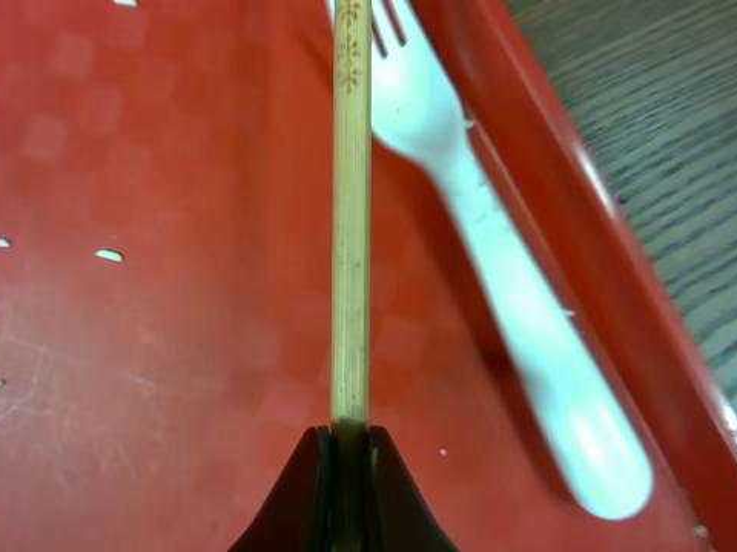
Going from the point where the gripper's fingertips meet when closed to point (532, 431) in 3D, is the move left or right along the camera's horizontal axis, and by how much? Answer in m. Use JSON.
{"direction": "right", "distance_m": 0.048}

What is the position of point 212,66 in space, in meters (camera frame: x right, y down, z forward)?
(-0.044, -0.059, 0.138)

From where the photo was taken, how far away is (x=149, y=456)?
13.3cm

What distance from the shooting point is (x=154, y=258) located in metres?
0.135

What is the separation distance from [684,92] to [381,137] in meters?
0.089

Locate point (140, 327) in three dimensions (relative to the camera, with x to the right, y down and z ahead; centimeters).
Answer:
(-6.2, 1.4, 13.4)

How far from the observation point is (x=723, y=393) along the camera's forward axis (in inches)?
5.49

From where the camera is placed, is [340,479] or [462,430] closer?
[340,479]

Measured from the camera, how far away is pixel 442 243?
13.6 cm

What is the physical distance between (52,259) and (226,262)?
0.159 ft

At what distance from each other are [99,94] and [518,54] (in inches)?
4.46

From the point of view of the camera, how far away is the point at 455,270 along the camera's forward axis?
136mm

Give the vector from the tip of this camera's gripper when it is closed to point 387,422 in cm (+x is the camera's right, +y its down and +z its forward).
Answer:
(0.9, 0.5, 3.9)

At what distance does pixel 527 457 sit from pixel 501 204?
0.068 metres

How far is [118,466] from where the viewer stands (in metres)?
0.132

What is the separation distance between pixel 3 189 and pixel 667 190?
0.612 ft

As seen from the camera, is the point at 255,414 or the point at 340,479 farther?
the point at 255,414

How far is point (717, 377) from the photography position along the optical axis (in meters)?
0.140

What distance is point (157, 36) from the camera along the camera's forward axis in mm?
138

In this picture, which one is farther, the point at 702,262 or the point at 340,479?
the point at 702,262

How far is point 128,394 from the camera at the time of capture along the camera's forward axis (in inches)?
5.24

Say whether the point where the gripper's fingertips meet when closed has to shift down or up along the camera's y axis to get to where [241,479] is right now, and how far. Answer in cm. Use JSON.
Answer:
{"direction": "down", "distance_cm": 2.1}

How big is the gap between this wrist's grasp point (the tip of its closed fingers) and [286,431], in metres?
0.044

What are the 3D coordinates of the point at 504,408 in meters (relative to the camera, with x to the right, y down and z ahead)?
(0.036, 0.036, 0.135)

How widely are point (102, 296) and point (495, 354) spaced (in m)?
0.109
